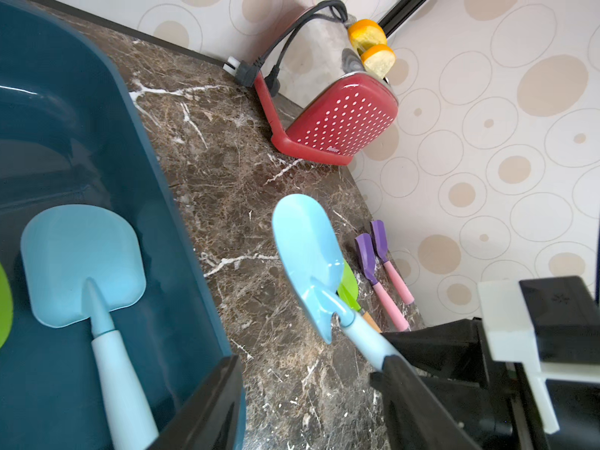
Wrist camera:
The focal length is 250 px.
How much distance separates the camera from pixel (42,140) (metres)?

0.225

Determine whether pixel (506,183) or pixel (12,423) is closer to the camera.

pixel (12,423)

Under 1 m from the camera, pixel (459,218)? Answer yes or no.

Yes

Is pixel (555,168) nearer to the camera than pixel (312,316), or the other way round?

pixel (312,316)

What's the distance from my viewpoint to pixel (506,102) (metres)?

0.533

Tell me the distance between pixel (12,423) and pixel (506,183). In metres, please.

0.791

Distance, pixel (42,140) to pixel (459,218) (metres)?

0.750

